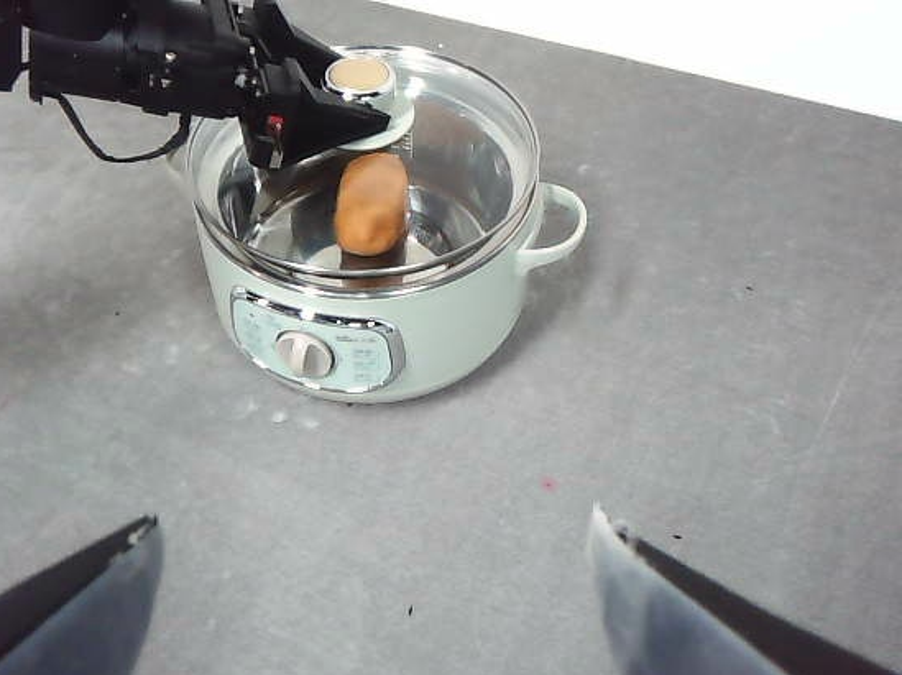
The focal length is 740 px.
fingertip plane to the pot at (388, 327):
0.338 m.
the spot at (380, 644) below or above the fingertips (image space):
Below.
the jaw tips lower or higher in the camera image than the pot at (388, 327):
Lower.
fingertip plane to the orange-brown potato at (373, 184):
0.436 m.
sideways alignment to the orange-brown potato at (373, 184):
0.011 m to the left.
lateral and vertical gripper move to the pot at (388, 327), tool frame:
0.001 m to the left, 0.057 m down.
